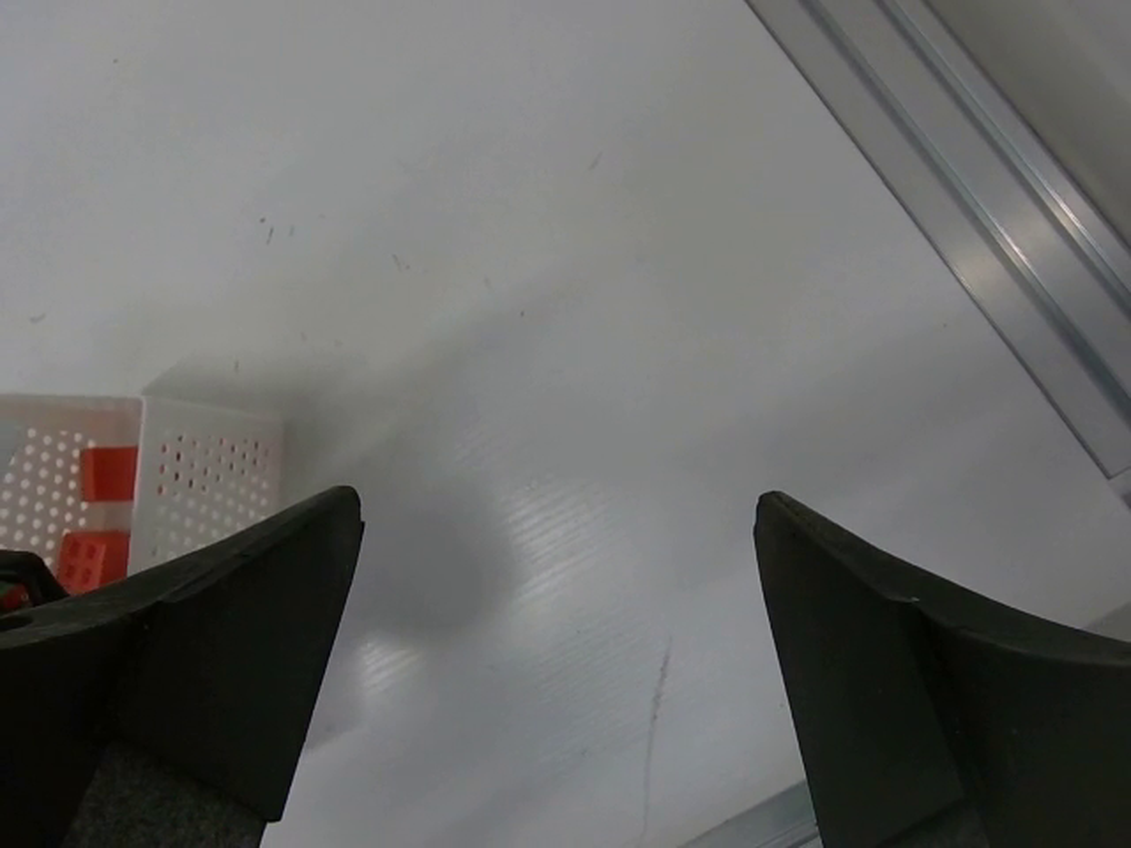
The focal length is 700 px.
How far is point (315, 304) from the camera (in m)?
0.400
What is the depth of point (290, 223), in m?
0.408
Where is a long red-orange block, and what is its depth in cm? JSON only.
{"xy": [108, 467], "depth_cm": 38.6}
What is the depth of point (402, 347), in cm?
38.6
